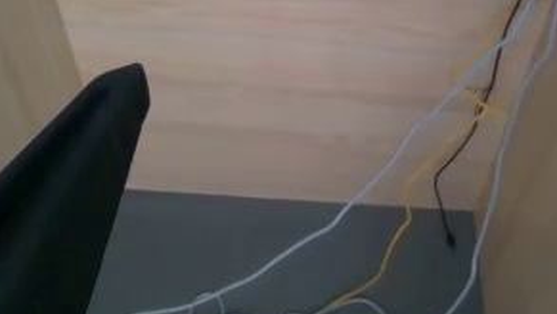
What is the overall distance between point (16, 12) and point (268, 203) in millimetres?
619

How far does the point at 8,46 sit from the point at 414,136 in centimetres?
66.6

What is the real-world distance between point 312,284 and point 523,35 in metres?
0.596

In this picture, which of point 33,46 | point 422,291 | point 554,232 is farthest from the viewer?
point 422,291

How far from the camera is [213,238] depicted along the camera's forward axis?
1.289m

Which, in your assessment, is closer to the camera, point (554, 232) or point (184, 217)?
point (554, 232)

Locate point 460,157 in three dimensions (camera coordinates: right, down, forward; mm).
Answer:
(340, 3, 1171)

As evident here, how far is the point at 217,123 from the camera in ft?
3.888

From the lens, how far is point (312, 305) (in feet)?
3.936

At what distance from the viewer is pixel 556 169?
85.2 cm

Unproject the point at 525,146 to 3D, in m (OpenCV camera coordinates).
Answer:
(0.392, -0.015, 0.983)

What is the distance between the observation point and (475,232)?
1.267 meters

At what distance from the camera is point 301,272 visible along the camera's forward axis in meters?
1.235

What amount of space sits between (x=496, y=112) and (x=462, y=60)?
13.0 cm

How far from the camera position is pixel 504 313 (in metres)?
1.059

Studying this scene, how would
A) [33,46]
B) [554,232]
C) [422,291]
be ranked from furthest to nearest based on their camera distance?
[422,291] > [33,46] > [554,232]

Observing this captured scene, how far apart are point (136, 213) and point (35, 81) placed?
1.414ft

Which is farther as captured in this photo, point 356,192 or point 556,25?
point 356,192

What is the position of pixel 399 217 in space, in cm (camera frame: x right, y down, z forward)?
(24.6, 12.2, 129.3)

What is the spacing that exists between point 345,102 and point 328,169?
191 millimetres

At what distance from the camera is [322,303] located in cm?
120.1

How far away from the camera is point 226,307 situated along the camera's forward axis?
3.956 feet

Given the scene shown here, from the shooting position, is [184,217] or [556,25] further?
[184,217]
